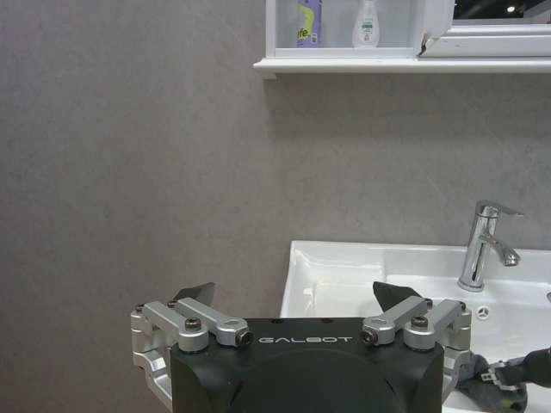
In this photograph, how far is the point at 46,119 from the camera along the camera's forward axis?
0.805m

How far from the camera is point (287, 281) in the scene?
0.637 m

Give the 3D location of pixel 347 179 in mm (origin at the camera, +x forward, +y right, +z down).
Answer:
(770, 159, -72)

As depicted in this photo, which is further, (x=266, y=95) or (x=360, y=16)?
(x=266, y=95)

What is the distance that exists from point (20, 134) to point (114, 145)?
0.798ft

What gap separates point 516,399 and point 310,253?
43.8cm

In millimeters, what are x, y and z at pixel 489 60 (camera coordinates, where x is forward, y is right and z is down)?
(587, 370, -263)

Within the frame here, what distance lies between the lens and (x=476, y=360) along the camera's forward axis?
57.1cm

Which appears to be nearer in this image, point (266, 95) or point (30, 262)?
point (266, 95)

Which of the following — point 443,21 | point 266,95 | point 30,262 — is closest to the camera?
point 443,21

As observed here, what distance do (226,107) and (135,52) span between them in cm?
23.6

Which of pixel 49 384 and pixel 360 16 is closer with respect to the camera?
pixel 360 16

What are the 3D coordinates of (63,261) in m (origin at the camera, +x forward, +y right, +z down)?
(0.897, -0.571, 0.136)

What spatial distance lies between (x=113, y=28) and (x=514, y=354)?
1085 millimetres

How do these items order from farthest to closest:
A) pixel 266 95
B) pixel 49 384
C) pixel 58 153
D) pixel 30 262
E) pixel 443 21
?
pixel 49 384, pixel 30 262, pixel 58 153, pixel 266 95, pixel 443 21

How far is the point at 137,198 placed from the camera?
0.834 meters

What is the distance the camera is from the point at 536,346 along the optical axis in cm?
66.4

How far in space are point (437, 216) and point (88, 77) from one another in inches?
33.95

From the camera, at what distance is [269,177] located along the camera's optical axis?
0.788 meters

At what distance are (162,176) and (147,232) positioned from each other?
15.2 centimetres

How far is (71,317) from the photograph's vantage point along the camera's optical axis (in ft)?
3.081

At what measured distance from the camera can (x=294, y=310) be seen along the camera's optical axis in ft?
1.968

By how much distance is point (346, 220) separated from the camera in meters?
0.794
